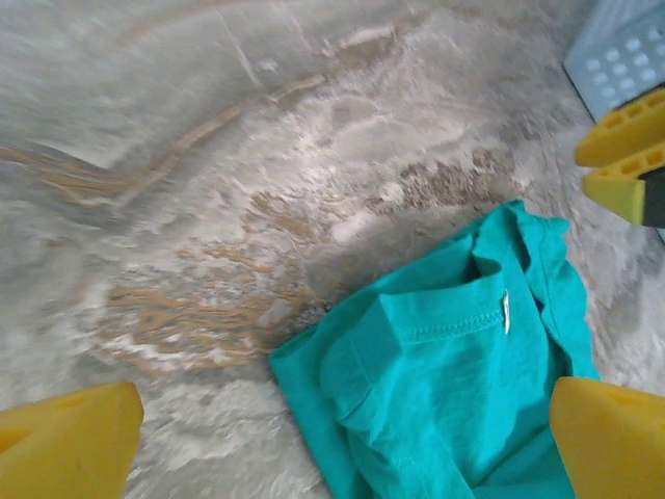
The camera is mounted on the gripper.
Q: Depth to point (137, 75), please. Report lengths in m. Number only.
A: 0.155
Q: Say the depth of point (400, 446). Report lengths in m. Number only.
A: 0.142
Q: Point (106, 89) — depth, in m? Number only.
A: 0.148
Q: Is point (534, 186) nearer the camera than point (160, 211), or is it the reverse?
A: point (160, 211)
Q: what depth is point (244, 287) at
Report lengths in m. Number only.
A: 0.164
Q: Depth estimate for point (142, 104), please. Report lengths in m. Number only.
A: 0.154
